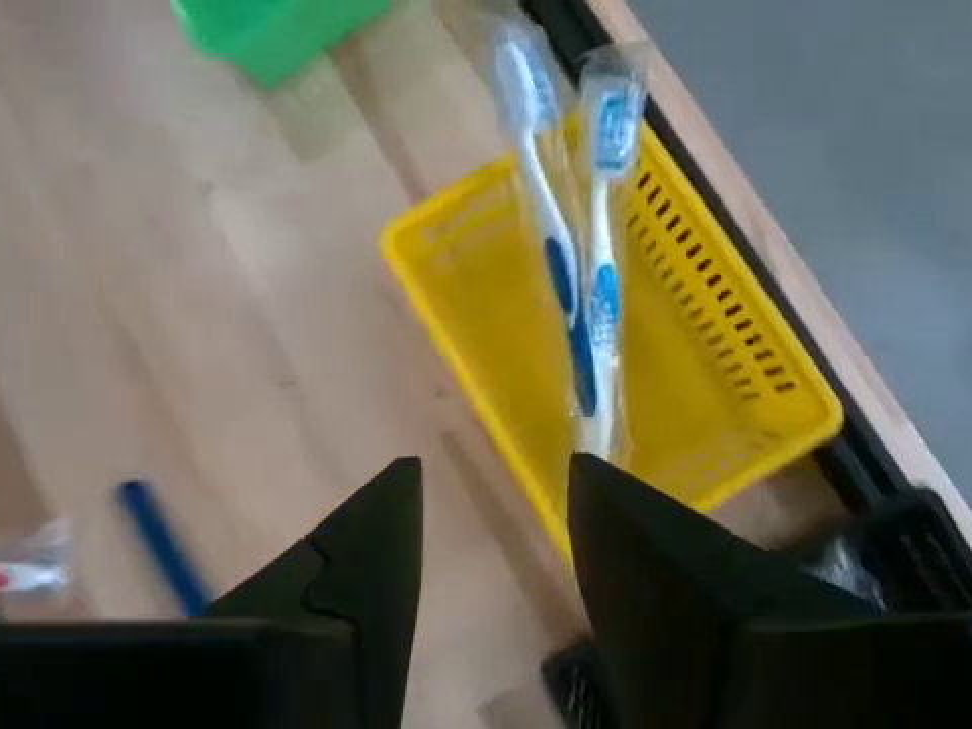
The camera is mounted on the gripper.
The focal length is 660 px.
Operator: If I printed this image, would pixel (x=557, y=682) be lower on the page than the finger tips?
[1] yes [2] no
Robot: [1]
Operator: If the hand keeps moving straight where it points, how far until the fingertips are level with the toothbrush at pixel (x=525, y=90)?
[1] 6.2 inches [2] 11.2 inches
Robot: [1]
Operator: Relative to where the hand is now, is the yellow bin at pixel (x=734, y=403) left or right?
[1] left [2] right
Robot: [2]
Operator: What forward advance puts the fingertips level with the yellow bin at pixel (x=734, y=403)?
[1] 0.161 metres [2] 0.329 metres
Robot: [1]
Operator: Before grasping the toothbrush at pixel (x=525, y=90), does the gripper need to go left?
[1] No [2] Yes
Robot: [1]
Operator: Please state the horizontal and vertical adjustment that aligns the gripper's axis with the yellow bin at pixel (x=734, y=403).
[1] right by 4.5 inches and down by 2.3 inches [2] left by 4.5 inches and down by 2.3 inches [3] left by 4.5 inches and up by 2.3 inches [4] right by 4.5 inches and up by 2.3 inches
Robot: [1]
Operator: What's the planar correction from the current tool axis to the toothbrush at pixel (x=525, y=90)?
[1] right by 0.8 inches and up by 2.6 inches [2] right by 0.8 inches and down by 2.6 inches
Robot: [1]
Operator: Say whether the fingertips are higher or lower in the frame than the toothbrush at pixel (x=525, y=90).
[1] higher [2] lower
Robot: [2]
